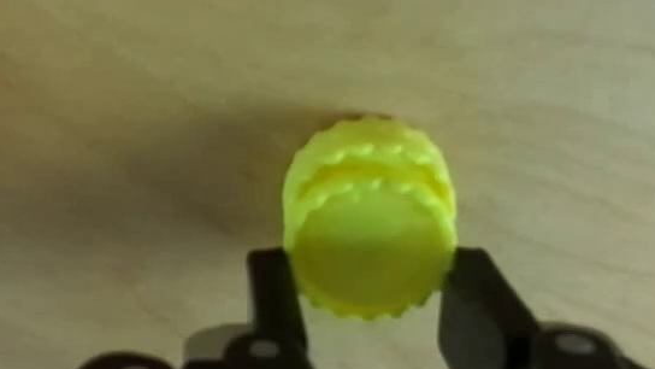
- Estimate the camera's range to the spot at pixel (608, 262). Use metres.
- Roughly 0.197 metres.
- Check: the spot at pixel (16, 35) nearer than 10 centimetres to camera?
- no
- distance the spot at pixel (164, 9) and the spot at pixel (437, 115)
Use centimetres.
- 5.5 centimetres
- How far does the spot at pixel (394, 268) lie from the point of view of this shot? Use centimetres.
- Approximately 16.0 centimetres.
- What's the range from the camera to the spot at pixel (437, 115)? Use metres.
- About 0.171 metres.
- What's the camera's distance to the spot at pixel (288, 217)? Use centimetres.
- 16.3 centimetres, roughly.
